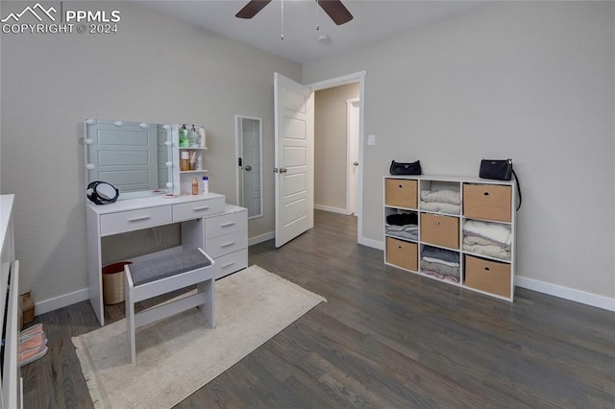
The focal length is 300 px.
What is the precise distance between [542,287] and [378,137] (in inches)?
81.6

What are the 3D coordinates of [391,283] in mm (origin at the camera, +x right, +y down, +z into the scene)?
(741, 699, 2615)

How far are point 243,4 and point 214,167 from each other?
60.2 inches

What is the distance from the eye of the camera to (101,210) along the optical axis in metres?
2.06

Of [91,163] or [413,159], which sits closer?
[91,163]

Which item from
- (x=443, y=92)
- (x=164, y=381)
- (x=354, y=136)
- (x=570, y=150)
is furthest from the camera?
(x=354, y=136)

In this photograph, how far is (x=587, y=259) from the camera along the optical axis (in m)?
2.23

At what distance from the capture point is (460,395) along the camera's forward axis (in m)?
1.44

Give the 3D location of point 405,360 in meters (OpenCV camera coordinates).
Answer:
(0.55, 0.88, 1.66)

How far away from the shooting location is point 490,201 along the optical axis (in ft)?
7.66

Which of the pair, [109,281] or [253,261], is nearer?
[109,281]

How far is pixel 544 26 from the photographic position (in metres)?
2.28

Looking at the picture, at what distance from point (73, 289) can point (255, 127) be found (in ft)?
7.76

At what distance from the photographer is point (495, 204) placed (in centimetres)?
232

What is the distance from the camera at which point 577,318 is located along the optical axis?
81.5 inches

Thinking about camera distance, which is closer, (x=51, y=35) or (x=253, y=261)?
(x=51, y=35)

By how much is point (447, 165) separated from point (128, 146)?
114 inches

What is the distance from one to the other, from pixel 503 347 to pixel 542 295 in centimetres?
96

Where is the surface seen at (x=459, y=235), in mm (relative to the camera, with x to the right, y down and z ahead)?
(1294, 265, 2520)

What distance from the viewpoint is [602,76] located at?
2.09 metres

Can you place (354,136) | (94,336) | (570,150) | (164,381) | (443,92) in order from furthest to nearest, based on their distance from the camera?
(354,136) > (443,92) > (570,150) > (94,336) > (164,381)

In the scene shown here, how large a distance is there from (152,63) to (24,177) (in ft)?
4.33

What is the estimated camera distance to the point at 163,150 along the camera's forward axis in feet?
8.95
